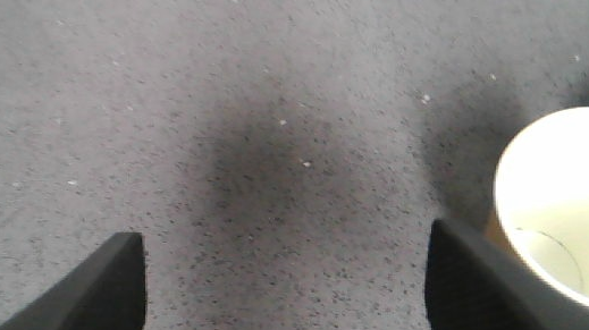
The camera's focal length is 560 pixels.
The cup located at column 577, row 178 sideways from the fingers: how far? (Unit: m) 0.154 meters to the right
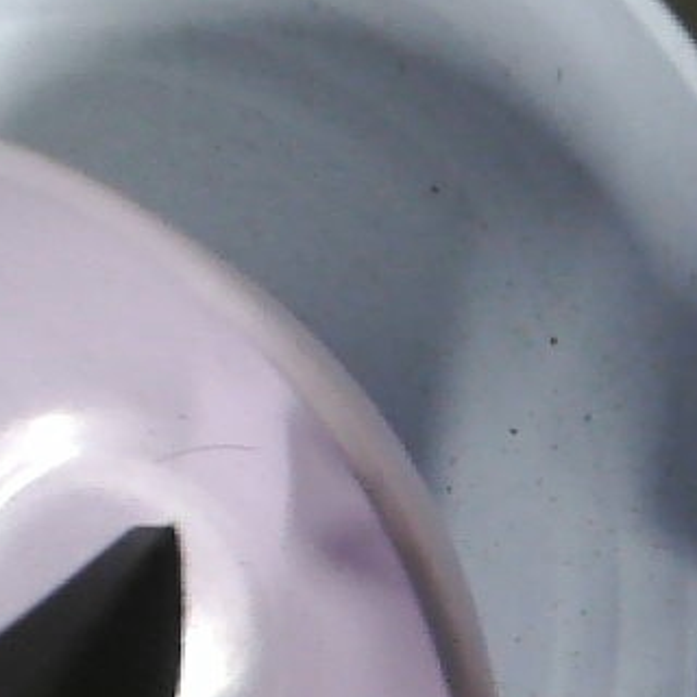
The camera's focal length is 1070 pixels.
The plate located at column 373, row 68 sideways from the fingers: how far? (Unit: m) 0.010 meters to the left
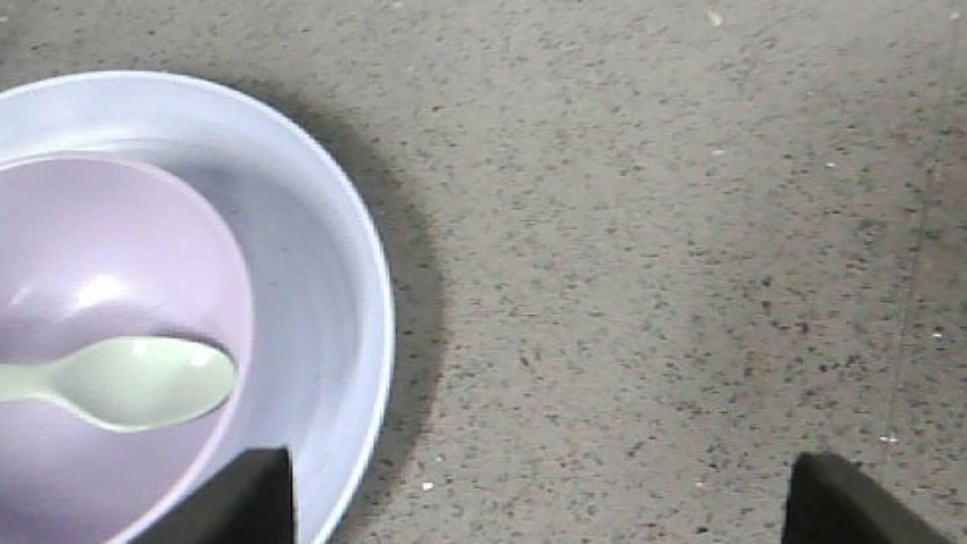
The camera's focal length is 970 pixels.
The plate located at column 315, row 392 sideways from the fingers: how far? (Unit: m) 0.077 meters to the left
